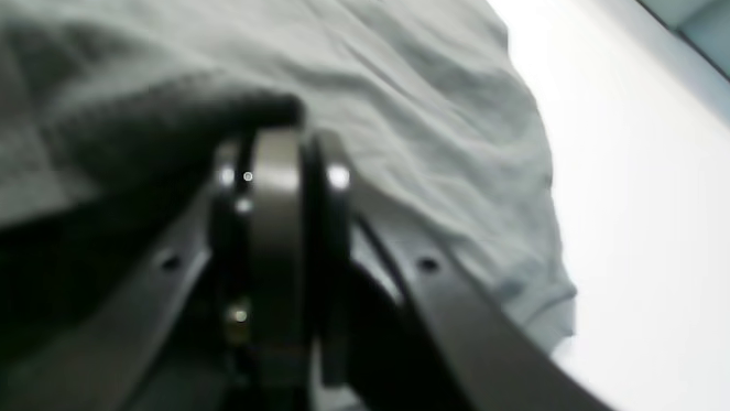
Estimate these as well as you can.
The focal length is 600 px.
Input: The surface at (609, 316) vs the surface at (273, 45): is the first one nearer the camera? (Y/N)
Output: N.
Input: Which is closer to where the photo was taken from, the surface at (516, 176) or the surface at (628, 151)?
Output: The surface at (516, 176).
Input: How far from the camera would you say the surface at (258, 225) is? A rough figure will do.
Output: 92 mm.
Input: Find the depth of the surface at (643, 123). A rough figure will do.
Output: 485 mm.
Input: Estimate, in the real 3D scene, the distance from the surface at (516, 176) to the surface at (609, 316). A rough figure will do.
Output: 85 mm.
